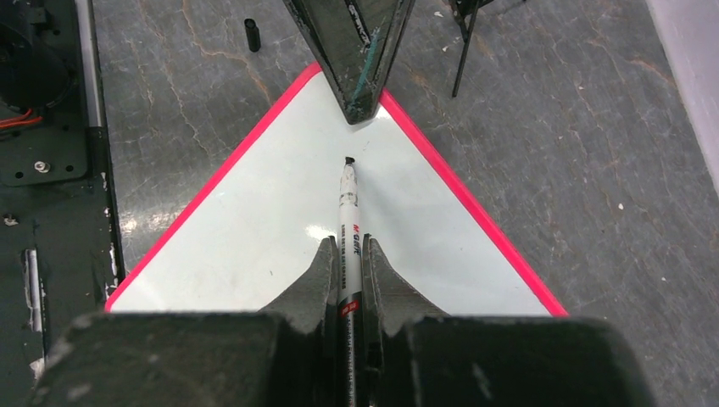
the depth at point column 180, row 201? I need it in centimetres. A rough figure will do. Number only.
36
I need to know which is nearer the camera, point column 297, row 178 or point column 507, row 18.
point column 297, row 178
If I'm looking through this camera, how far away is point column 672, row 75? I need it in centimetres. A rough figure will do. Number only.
50
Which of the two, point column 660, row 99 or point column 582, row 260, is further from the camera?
point column 660, row 99
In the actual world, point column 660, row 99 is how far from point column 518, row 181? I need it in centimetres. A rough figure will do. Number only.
25
